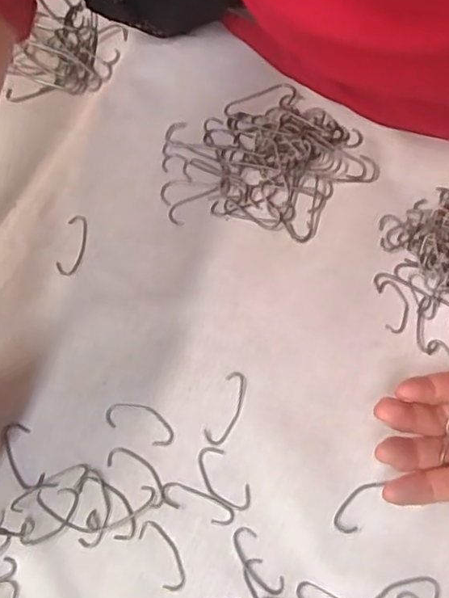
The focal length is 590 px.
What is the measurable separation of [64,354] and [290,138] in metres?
0.182

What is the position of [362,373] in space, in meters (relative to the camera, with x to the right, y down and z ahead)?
(0.075, 0.040, 0.311)

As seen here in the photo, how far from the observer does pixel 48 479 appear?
307mm

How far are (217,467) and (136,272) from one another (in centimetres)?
12.1

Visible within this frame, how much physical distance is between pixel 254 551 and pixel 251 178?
0.693ft

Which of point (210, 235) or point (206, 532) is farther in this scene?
point (210, 235)

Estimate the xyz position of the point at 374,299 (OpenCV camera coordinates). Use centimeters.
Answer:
(8.5, 0.0, 32.6)

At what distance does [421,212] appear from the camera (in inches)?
13.31

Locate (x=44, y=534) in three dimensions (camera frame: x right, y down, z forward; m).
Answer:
(-0.091, 0.120, 0.297)

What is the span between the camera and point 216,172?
361 millimetres

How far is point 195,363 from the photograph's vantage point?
0.322 metres

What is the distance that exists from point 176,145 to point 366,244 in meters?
0.131

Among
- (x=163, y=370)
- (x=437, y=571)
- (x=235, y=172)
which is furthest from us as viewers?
(x=235, y=172)

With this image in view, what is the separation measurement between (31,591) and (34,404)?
95mm

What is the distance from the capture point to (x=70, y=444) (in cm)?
31.2

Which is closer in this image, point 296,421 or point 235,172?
point 296,421

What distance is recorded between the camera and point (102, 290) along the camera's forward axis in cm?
34.1

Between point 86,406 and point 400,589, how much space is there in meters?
0.187

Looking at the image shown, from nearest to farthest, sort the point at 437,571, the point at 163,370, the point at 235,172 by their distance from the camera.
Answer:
the point at 437,571
the point at 163,370
the point at 235,172

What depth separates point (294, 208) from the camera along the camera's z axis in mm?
349

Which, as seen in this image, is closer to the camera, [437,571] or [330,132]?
[437,571]

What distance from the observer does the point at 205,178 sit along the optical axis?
0.361 metres

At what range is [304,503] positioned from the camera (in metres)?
0.293
